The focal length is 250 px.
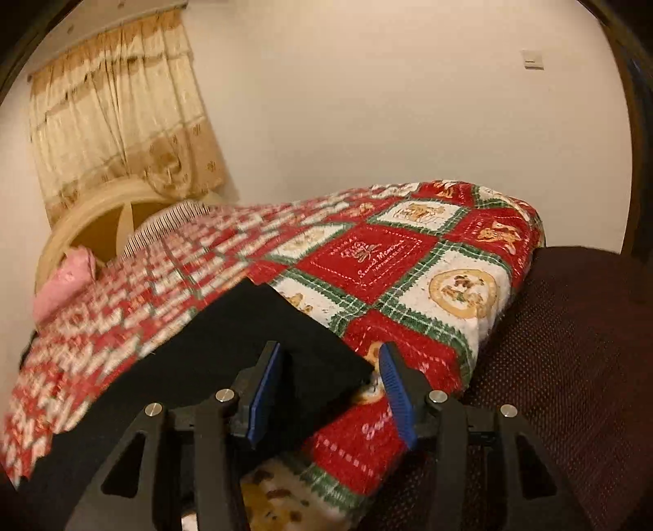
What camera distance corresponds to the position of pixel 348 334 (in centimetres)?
14.6

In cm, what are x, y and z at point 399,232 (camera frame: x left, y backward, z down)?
(-6.6, -22.6, -4.6)

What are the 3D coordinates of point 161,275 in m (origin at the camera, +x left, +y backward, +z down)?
(0.471, -0.590, -0.018)

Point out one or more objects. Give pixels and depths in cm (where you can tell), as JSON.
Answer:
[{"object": "dark dotted chair seat", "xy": [571, 367]}, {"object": "pants", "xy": [229, 343]}, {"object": "quilt", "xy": [388, 278], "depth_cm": 17.6}]

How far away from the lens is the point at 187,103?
4.213 feet

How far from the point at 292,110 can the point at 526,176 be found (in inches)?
56.66

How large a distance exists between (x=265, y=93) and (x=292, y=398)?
2045 millimetres

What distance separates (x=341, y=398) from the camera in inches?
4.39

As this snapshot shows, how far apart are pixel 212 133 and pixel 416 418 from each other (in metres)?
2.051

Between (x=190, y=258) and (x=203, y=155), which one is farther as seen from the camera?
(x=203, y=155)

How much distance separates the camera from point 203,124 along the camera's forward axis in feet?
4.696

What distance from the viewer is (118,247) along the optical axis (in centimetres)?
130.0

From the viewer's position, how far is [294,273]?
219 millimetres

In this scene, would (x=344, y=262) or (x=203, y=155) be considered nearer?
(x=344, y=262)

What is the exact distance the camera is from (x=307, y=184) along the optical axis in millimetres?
1696

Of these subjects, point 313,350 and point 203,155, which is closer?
point 313,350

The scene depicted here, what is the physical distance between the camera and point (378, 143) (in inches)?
43.55

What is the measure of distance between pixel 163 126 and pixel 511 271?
2056mm
